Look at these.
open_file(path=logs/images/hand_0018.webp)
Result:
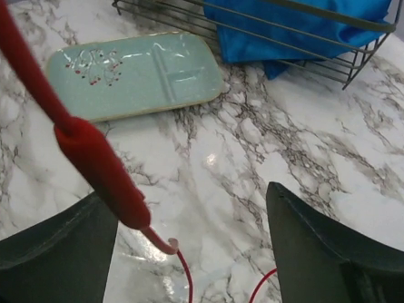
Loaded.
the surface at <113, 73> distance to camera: 48 centimeters
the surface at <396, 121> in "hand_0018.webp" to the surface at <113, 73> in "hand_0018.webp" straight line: 40 centimeters
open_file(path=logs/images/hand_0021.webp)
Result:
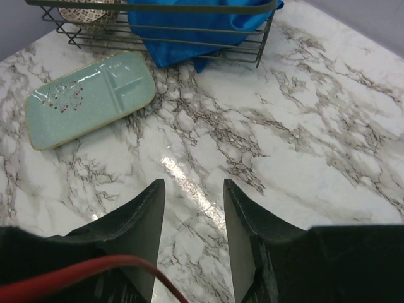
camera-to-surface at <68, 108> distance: 43 centimeters
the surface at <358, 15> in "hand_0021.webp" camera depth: 42 centimeters
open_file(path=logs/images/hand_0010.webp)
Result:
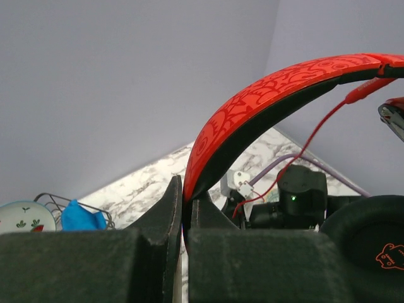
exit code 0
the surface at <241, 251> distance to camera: 3 centimeters
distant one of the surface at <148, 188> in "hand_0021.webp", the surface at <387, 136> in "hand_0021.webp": the surface at <387, 136> in "hand_0021.webp"
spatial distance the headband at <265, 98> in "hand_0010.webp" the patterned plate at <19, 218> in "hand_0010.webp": 71 centimeters
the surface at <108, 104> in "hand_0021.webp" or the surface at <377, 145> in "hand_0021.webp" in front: the surface at <377, 145> in "hand_0021.webp"
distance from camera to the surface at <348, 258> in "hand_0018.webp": 7 centimeters
